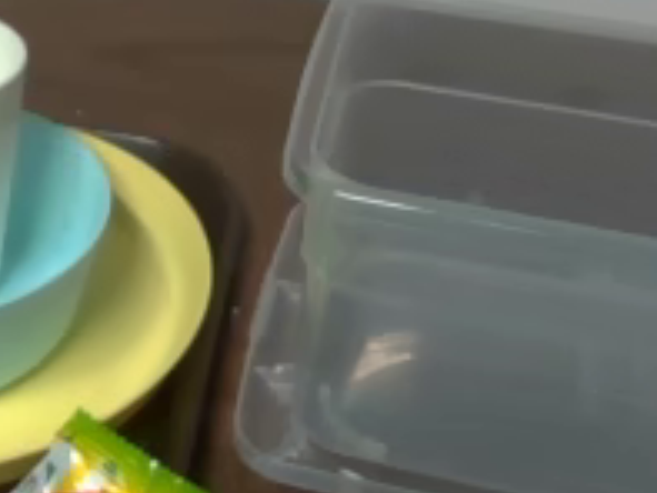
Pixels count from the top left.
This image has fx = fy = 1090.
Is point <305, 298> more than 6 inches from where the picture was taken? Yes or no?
yes
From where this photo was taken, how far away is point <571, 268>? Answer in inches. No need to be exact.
10 inches
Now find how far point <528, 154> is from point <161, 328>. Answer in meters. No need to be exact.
0.14 meters
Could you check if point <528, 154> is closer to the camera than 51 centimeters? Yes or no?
yes
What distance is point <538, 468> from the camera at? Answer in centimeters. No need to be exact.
32 centimeters
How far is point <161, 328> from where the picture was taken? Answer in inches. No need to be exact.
14 inches
